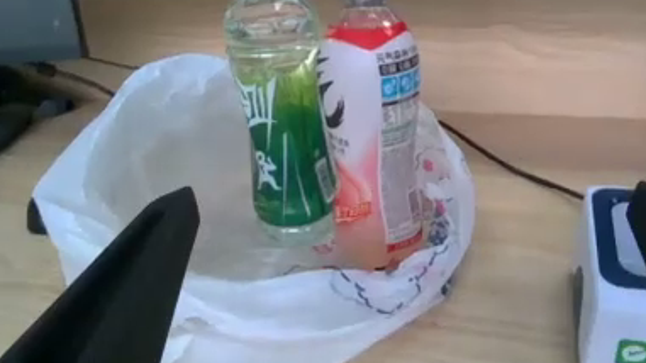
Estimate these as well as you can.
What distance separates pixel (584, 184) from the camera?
The camera is 48.6 centimeters from pixel (584, 184).
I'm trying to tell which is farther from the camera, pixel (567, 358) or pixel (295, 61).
Pixel (295, 61) sits farther back.
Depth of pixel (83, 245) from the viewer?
I'd say 33.6 centimeters.
